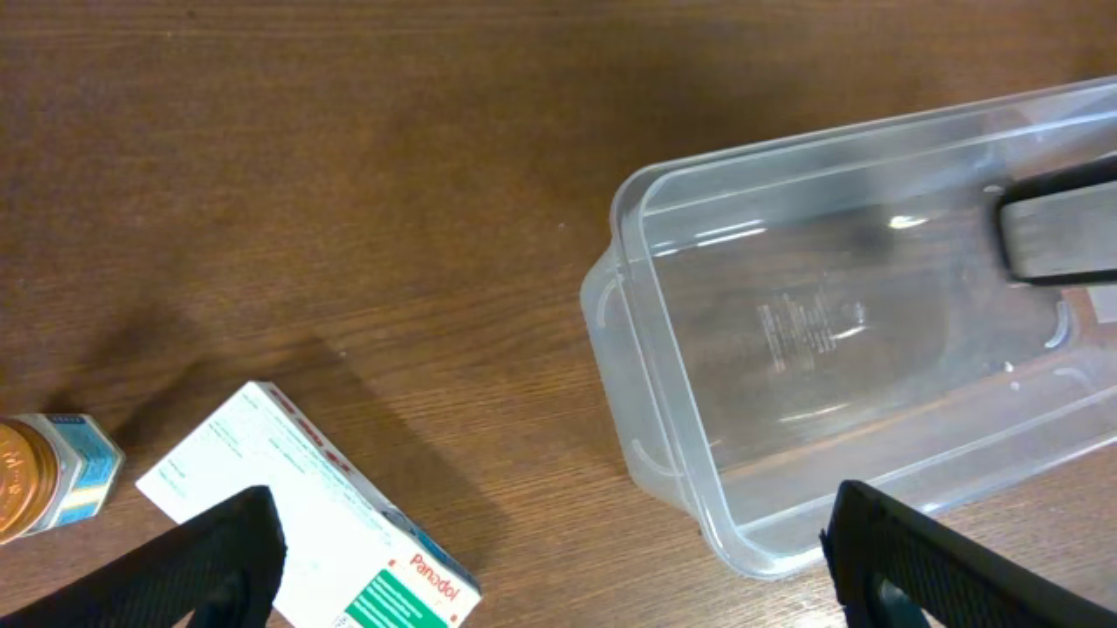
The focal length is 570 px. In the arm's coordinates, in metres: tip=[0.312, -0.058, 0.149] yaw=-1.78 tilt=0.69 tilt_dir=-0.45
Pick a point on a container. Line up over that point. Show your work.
Container: pixel (60, 456)
Where the gripper would land: (487, 467)
Error right in the image ≈ -0.142 m
Error up in the image ≈ 0.006 m
Image right, in the arm's axes = (cos(yaw), sin(yaw)) = (cos(-1.78), sin(-1.78)) = (-0.208, -0.978)
Image up, in the arm's axes = (-sin(yaw), cos(yaw)) = (0.978, -0.208)
Move = error right × image right + error up × image up = -0.142 × (-0.208, -0.978) + 0.006 × (0.978, -0.208) = (0.035, 0.138) m
New position = tip + move = (0.312, -0.058) + (0.035, 0.138) = (0.347, 0.080) m
Length of the move = √(0.035² + 0.138²) = 0.142 m
Lined up before moving (within 0.02 m)? 0.142 ≥ 0.02, so no
